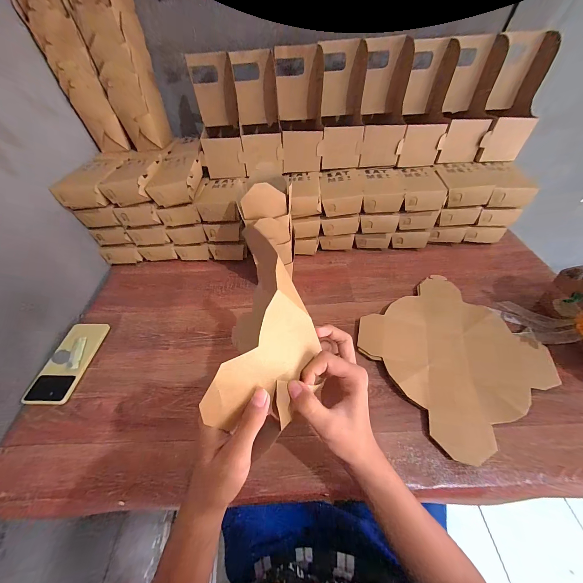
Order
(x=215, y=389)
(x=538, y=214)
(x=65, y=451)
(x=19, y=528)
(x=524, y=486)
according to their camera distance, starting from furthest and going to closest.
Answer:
(x=538, y=214), (x=19, y=528), (x=65, y=451), (x=524, y=486), (x=215, y=389)

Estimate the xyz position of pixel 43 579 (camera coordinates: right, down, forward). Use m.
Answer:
(-0.448, 0.519, 0.469)

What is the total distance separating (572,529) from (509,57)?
4.657 ft

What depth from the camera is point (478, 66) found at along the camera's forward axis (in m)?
0.58

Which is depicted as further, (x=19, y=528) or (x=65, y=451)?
(x=19, y=528)

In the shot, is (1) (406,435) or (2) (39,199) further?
(2) (39,199)

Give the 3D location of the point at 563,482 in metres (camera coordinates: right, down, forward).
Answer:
(0.364, 0.256, 0.348)

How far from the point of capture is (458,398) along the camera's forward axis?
1.369ft

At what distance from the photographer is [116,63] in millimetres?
542

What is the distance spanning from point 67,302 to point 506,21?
1200 millimetres

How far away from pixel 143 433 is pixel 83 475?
8.7 cm

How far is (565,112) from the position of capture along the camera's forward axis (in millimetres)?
1059

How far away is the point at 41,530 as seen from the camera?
471mm

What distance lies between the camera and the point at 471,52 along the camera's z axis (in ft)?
1.89

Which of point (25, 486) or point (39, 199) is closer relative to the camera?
point (25, 486)

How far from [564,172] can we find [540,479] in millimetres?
1312

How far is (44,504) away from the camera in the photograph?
1.170 feet

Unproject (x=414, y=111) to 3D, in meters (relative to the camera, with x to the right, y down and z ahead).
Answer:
(0.306, -0.447, 0.647)

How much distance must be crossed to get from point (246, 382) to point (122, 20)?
73.4 cm

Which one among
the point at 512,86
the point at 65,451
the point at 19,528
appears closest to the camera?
the point at 65,451

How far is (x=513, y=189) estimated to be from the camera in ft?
1.81

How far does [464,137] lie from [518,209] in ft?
0.68

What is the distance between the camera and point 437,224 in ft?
2.05
